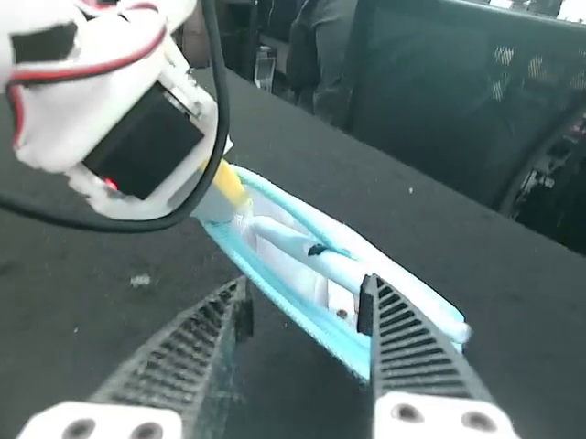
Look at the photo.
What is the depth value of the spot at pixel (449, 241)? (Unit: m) 0.390
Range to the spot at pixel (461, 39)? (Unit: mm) 606
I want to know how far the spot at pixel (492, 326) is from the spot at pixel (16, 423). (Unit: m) 0.312
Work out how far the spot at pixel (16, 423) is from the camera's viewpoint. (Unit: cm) 21.5
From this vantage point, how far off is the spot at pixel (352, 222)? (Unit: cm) 39.5
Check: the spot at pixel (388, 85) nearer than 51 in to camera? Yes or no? yes
